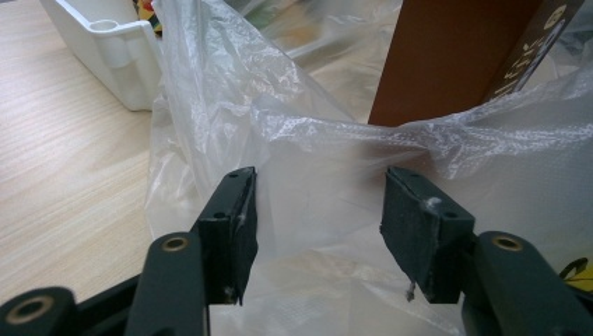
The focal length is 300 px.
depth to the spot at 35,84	27.6 cm
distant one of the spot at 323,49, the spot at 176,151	The spot at 323,49
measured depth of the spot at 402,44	13.5 cm
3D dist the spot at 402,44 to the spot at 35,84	32.0 cm
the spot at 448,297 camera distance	7.4 cm
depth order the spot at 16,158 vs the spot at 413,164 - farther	The spot at 16,158
